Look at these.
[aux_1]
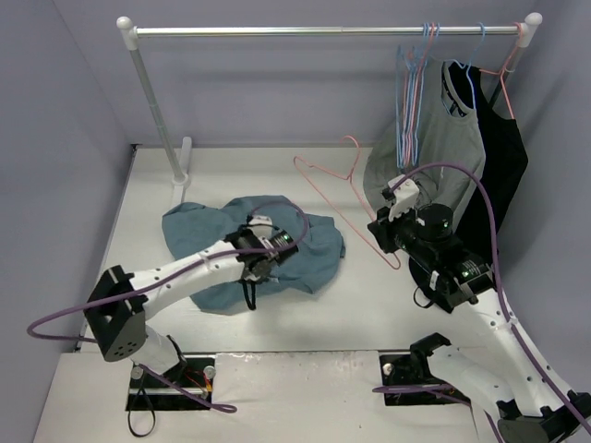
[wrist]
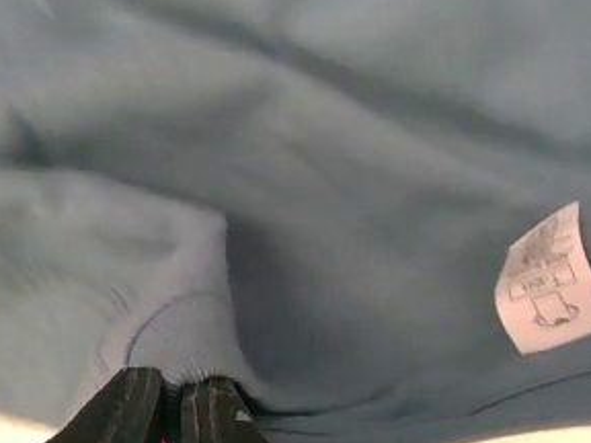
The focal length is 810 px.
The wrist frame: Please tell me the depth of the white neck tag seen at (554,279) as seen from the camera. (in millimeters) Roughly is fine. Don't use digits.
two hundred four millimetres

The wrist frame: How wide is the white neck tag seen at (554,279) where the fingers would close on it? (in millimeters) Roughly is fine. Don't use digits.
twenty-five millimetres

